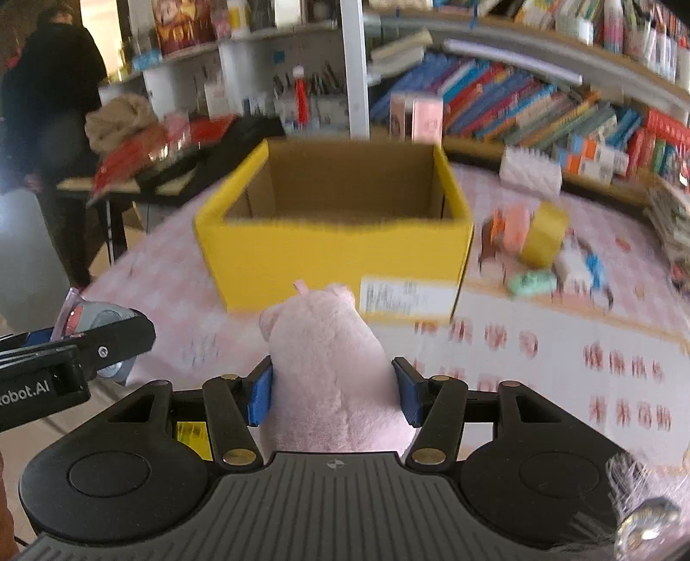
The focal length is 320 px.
Let me know whether the surface at 531,74 is farther from the camera than 0.8m.
[A] No
[B] Yes
Answer: [A]
What's the distance between the surface at 405,109 and the surface at 531,74?
[A] 0.370m
[B] 0.228m
[C] 0.599m
Answer: [A]
how much further is the surface at 225,156 than the surface at 405,109 from the cam
[A] 0.242m
[B] 0.159m
Answer: [A]
